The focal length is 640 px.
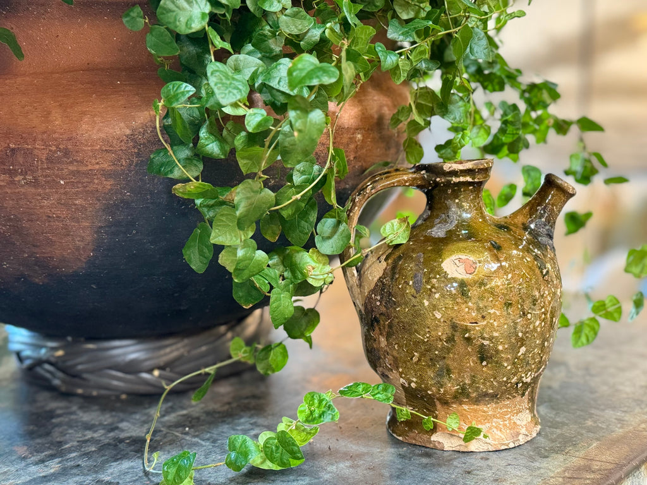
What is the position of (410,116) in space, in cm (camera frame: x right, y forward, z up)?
(9, 69, 13)

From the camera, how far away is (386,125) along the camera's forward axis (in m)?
0.69

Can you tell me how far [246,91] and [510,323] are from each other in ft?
0.99

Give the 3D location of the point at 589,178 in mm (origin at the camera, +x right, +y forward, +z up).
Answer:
(323, 783, 78)

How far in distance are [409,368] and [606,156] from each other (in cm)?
179

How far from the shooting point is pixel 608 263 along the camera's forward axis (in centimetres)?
205

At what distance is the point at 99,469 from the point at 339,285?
3.11 ft

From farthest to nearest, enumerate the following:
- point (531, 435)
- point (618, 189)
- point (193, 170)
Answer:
1. point (618, 189)
2. point (531, 435)
3. point (193, 170)

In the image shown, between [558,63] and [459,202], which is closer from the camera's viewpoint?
[459,202]

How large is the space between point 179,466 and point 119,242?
0.21 m

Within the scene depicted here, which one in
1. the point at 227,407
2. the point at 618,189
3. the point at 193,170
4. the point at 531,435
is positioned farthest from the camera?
the point at 618,189

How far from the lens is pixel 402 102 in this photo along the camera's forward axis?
28.9 inches

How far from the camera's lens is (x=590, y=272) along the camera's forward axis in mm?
2086

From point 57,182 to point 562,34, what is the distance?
1.99m

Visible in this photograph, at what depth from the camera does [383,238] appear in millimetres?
596

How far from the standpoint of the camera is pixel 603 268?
204cm

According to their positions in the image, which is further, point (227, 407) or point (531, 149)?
point (531, 149)

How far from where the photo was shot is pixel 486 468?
56cm

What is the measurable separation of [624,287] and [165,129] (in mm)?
1781

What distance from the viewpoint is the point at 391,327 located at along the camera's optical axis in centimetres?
58

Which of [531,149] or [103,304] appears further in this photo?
[531,149]

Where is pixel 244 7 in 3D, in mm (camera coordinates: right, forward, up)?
(-66, 537, 196)

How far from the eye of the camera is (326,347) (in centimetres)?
99
